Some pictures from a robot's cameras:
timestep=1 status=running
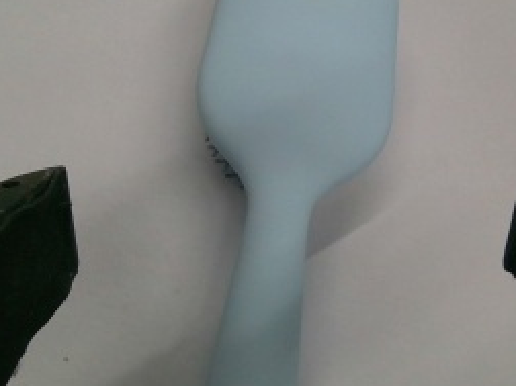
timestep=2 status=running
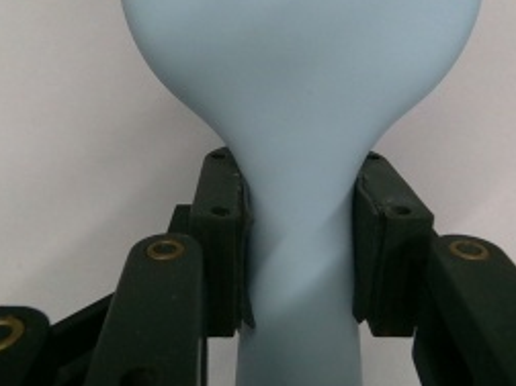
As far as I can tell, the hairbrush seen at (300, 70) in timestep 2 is 0.079 m from the camera.
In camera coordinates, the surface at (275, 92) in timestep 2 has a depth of 0.082 m.
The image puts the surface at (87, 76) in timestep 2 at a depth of 0.168 m.
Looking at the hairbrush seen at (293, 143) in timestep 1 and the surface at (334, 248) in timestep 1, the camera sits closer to the hairbrush seen at (293, 143) in timestep 1.
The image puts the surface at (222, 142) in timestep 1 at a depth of 0.148 m.
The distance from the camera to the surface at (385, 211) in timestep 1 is 0.181 m.
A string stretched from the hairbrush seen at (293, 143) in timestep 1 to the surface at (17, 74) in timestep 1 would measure 0.118 m.
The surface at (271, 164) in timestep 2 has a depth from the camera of 0.092 m.
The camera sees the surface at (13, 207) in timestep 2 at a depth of 0.155 m.
